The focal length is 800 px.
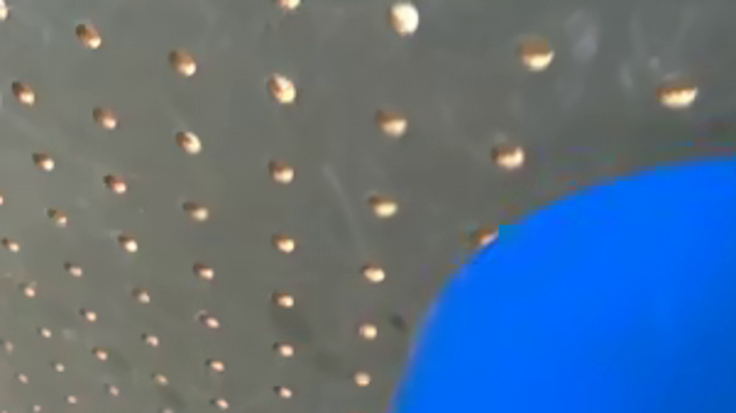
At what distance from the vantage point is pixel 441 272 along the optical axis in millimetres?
157

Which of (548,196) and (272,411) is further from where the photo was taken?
(272,411)

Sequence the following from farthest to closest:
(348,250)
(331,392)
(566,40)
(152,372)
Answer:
(152,372), (331,392), (348,250), (566,40)

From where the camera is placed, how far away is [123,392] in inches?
9.63

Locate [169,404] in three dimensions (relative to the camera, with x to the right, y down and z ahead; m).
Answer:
(-0.059, 0.059, 0.237)

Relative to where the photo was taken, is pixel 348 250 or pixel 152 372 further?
pixel 152 372

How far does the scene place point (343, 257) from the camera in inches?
6.47

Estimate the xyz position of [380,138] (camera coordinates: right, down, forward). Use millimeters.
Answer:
(2, -12, 140)

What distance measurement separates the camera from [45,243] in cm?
20.5

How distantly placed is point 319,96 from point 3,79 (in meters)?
0.074

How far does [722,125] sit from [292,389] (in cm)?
12.9

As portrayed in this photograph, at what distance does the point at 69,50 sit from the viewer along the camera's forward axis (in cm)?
15.4

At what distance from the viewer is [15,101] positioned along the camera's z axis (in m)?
0.170

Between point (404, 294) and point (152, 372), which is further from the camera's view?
point (152, 372)

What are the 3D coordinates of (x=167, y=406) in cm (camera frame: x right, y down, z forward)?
(-6.0, 6.0, 23.9)

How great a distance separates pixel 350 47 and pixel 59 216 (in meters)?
0.103

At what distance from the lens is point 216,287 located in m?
0.189

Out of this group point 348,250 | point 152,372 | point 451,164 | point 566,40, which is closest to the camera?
point 566,40

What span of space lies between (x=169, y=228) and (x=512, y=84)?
92 millimetres

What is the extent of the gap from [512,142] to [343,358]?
0.079 metres

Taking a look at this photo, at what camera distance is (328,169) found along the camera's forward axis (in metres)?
0.150

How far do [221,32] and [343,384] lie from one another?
0.095m

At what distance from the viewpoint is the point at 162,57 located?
0.147 meters
